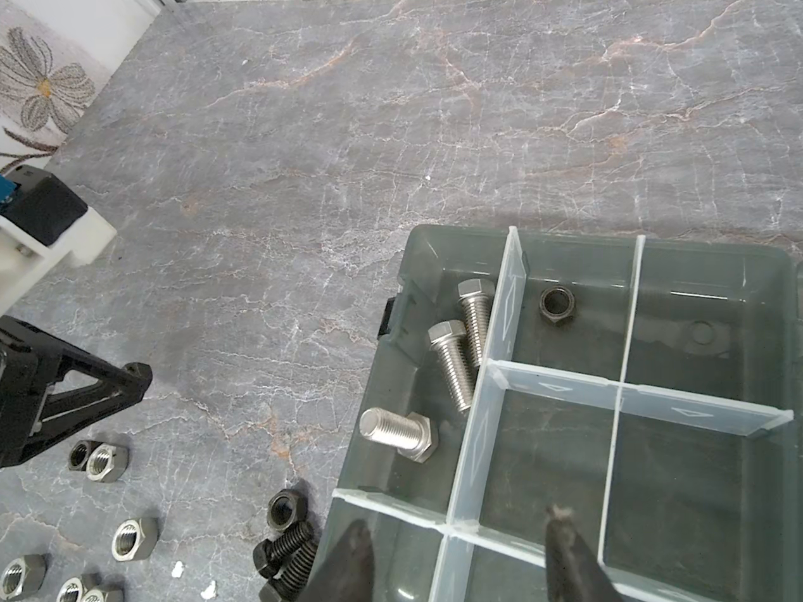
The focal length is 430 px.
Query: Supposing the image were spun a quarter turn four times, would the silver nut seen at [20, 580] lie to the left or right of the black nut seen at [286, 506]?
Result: Left.
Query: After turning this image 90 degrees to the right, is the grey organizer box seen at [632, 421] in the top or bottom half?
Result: Bottom.
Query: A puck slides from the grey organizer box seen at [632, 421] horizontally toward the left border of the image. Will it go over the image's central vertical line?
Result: Yes.
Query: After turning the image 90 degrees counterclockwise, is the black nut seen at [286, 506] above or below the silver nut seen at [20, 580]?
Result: Above.
